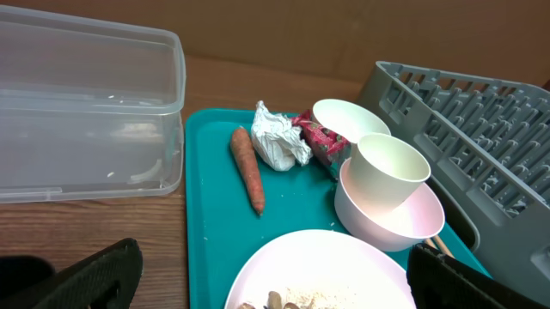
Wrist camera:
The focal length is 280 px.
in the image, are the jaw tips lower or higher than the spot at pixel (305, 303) higher
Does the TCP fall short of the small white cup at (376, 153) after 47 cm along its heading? no
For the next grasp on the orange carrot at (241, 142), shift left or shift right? left
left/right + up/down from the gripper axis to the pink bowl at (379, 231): right: 10.0 cm; down: 11.2 cm
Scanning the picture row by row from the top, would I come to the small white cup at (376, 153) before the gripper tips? yes
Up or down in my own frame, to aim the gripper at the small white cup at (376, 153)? down
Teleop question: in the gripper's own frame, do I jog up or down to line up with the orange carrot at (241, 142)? down
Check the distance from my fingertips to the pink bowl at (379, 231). about 20.4 cm
